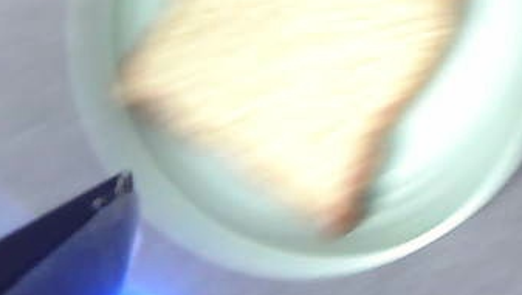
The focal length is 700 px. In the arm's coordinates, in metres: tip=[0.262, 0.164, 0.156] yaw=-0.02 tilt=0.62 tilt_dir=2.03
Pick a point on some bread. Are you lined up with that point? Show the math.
Bread: at (309, 19)
Spot straight below the gripper: (452, 186)
Gap right in the image ≈ -0.054 m
Gap up in the image ≈ 0.065 m
Image right, in the arm's axes = (cos(yaw), sin(yaw)) = (cos(-0.02), sin(-0.02)) = (1.000, -0.020)
Image up, in the arm's axes = (-sin(yaw), cos(yaw)) = (0.020, 1.000)
Move = gap right * image right + gap up * image up = -0.054 * (1.000, -0.020) + 0.065 * (0.020, 1.000) = (-0.053, 0.066) m
New position = tip + move = (0.262, 0.164) + (-0.053, 0.066) = (0.209, 0.230) m
Length of the move = sqrt((-0.053)^2 + 0.066^2) = 0.085 m
Lined up (within 0.02 m)? 0.085 >= 0.02, so no
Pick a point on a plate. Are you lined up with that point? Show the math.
Plate: at (474, 123)
Spot straight below the gripper: (452, 186)
Gap right in the image ≈ 0.009 m
Gap up in the image ≈ 0.024 m
Image right, in the arm's axes = (cos(yaw), sin(yaw)) = (cos(-0.02), sin(-0.02)) = (1.000, -0.020)
Image up, in the arm's axes = (-sin(yaw), cos(yaw)) = (0.020, 1.000)
Move = gap right * image right + gap up * image up = 0.009 * (1.000, -0.020) + 0.024 * (0.020, 1.000) = (0.009, 0.024) m
New position = tip + move = (0.262, 0.164) + (0.009, 0.024) = (0.271, 0.188) m
Length of the move = sqrt(0.009^2 + 0.024^2) = 0.026 m
Lined up (within 0.02 m)? 0.026 >= 0.02, so no
